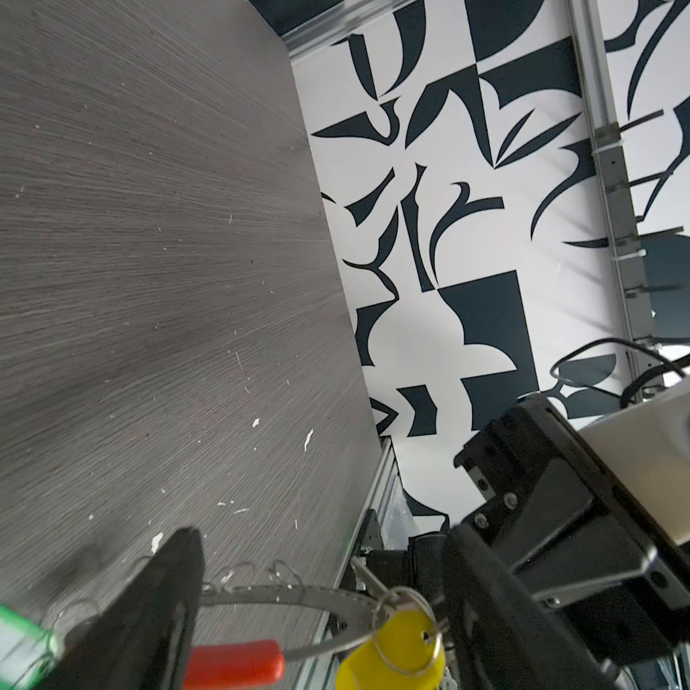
Input: Find the left/right offset of the yellow tag relative to the tips of the gripper.
Output: 31 millimetres right
Input: How far is the yellow tag beyond where the jaws currently end, along the gripper axis?
Output: 14 millimetres
Input: My hand camera: how far up or down to the yellow tag from my aim?
Output: 63 millimetres down
